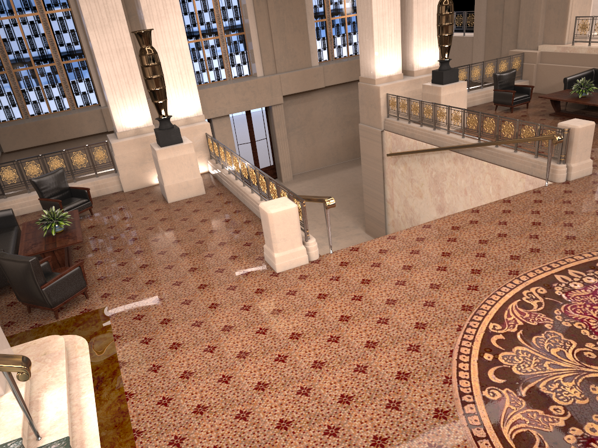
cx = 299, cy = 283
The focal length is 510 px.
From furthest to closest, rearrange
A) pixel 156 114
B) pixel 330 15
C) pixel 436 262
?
pixel 330 15, pixel 156 114, pixel 436 262

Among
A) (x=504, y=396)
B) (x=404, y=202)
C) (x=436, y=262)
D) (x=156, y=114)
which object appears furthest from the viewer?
(x=156, y=114)

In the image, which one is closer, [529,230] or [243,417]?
[243,417]

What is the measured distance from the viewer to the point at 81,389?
4.89 m

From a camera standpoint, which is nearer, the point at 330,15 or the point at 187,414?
the point at 187,414

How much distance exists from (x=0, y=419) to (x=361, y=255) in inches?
168

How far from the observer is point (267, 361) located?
4917 mm

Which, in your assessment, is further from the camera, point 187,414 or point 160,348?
point 160,348

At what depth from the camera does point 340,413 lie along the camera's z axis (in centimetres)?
420

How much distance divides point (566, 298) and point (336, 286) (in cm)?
241

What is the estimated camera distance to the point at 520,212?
7.12 metres

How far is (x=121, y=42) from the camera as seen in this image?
9.37 metres

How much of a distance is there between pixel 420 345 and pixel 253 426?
175 cm

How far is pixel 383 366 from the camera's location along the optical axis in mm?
4650

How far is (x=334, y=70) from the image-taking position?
17888 mm

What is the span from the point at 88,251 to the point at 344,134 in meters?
13.9

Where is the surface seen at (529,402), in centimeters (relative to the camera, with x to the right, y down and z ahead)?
(183, 94, 407)

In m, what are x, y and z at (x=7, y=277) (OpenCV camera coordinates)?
(-3.36, -0.06, 5.94)

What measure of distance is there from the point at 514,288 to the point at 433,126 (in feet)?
19.2

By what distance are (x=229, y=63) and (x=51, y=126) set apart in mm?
6067

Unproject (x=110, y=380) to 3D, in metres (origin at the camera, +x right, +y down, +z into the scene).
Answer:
(-1.82, 0.94, 4.98)

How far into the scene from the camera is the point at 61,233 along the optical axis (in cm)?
740

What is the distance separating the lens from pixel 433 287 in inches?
225
